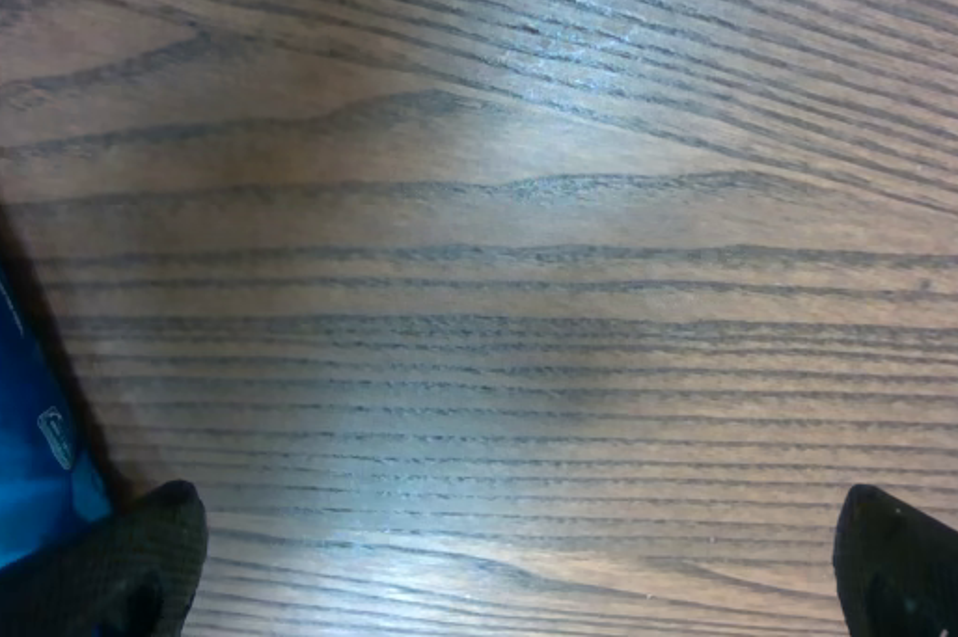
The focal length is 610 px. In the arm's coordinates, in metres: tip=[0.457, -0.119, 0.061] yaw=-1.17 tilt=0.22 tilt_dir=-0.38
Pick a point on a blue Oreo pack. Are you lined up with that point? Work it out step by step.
Blue Oreo pack: at (10, 494)
Spot straight below the gripper: (469, 356)
Offset right in the picture ≈ -0.098 m
Offset up in the picture ≈ -0.016 m
Picture right, in the arm's axes = (cos(yaw), sin(yaw)) = (cos(-1.17), sin(-1.17)) = (0.390, -0.921)
Picture up, in the arm's axes = (-sin(yaw), cos(yaw)) = (0.921, 0.390)
Move = offset right × picture right + offset up × picture up = -0.098 × (0.390, -0.921) + (-0.016) × (0.921, 0.390) = (-0.053, 0.084) m
Target = tip + move = (0.457, -0.119) + (-0.053, 0.084) = (0.404, -0.035) m
Distance to move = √((-0.053)² + 0.084²) = 0.099 m
Lined up (within 0.02 m)? 0.099 ≥ 0.02, so no
